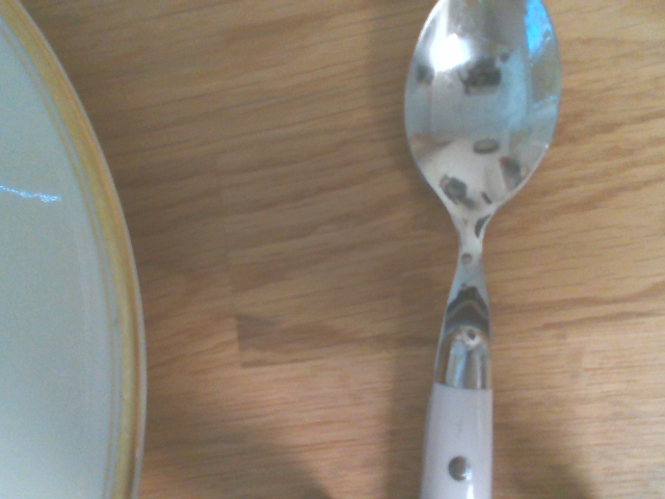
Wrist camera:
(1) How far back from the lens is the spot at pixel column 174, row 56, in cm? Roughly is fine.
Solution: Its depth is about 15 cm.
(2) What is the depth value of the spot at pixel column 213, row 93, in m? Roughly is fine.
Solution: Around 0.15 m.
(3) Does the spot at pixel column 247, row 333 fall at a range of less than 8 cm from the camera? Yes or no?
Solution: No
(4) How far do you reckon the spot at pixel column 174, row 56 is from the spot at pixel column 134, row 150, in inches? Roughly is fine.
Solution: They're about 1 in apart.
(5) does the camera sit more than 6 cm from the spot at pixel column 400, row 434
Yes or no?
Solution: Yes
